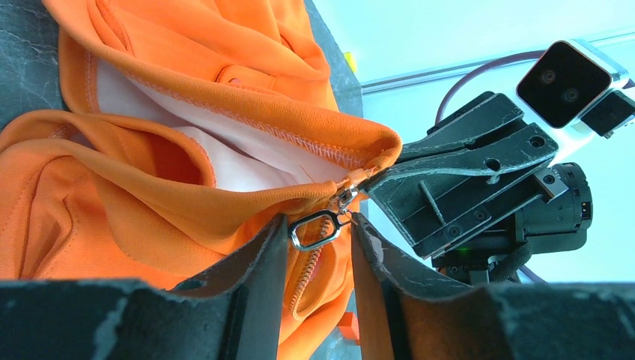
Looking at this photo, is pixel (254, 304) farther from the camera than pixel (45, 221)? True or false? false
How far would I have to move to get from pixel (254, 304) to pixel (150, 34) in a straight line? A rough figure will do. about 20 cm
Tell me the distance from the camera to pixel (150, 34). A rough figure will do. about 21 cm
What's the camera's distance to pixel (585, 134)? A rough figure will do. about 20 cm
Measure how far pixel (585, 134) and pixel (45, 221) are from each other. A rough figure will do. about 31 cm
Can you tell me which is farther away, pixel (618, 191) or pixel (25, 253)? pixel (618, 191)
